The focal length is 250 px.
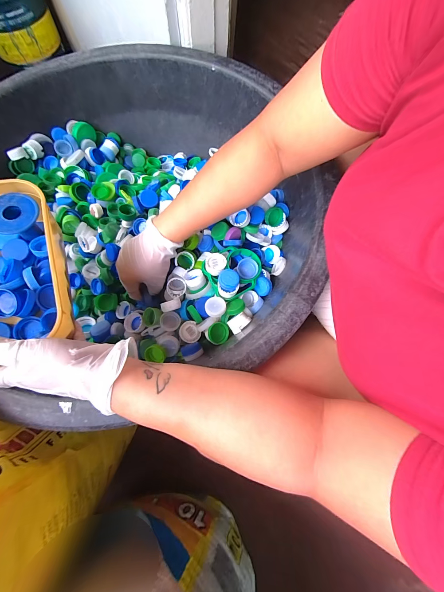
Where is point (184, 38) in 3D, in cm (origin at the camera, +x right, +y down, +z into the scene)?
(-7.4, -50.3, 47.3)

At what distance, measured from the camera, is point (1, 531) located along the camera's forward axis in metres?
0.228

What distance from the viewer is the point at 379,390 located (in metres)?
0.216

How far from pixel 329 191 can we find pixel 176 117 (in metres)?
0.402

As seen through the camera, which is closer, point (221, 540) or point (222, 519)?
point (221, 540)

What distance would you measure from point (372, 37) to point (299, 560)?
1041 mm

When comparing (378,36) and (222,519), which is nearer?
(378,36)

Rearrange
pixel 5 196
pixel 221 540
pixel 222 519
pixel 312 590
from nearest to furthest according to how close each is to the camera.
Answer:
pixel 5 196
pixel 221 540
pixel 222 519
pixel 312 590

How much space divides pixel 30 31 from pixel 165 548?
1624 millimetres

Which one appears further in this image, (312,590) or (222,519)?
(312,590)

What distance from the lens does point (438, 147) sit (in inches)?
6.16

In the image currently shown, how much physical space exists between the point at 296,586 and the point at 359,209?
2.986 feet

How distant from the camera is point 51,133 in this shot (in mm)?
505

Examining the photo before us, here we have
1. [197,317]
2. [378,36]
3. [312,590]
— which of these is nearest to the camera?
[378,36]

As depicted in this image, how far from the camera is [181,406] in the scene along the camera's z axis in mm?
214

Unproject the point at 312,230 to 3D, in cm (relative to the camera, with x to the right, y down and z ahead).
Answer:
(12.2, -9.1, 34.8)

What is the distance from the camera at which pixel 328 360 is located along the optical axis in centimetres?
33.1

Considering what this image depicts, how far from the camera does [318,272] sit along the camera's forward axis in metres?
0.317

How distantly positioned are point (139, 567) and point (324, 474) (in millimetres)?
282

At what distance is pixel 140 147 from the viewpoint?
1.912ft

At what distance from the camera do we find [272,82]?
41.9 cm

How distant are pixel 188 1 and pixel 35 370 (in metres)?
0.632

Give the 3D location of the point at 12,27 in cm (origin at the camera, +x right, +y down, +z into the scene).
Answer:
(-79.8, -102.2, 89.1)
